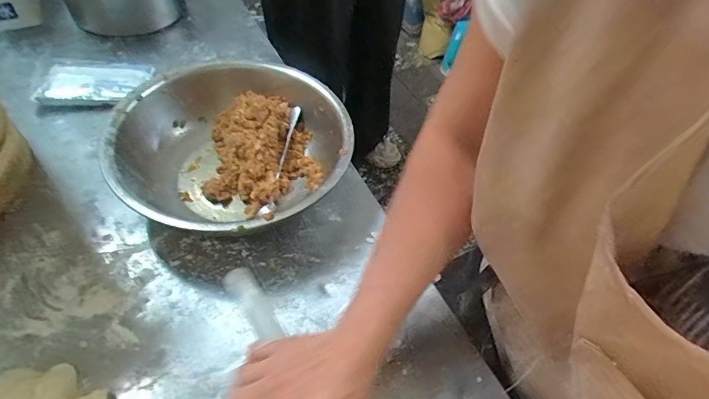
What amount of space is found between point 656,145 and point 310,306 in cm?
36.3

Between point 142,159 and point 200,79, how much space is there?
131mm

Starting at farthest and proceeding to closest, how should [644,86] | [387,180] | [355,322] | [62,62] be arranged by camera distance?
[387,180]
[62,62]
[355,322]
[644,86]

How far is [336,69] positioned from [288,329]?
0.86m

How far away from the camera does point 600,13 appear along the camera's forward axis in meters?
0.17

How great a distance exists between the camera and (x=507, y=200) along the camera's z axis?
25.9 cm

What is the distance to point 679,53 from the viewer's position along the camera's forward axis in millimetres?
160

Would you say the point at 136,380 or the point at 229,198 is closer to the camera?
the point at 136,380

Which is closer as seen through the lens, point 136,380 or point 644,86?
point 644,86

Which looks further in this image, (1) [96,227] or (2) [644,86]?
(1) [96,227]

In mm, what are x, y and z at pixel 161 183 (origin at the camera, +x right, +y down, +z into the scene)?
(-242, -20, 542)

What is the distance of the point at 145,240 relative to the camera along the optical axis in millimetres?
496

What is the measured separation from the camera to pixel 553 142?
21.7 centimetres

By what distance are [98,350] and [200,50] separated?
52.5cm

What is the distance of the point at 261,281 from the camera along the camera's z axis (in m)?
0.48

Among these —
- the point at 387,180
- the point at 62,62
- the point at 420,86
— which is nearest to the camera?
the point at 62,62

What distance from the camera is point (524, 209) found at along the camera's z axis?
0.25 meters

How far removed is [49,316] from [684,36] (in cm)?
53.4

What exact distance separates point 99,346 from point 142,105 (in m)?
0.28

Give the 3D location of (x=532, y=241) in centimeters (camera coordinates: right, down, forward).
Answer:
(10.5, 2.5, 25.5)

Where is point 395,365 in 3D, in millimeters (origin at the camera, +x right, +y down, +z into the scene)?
(41, 165, 430)

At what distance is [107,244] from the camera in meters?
0.49

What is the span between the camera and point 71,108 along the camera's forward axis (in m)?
0.61
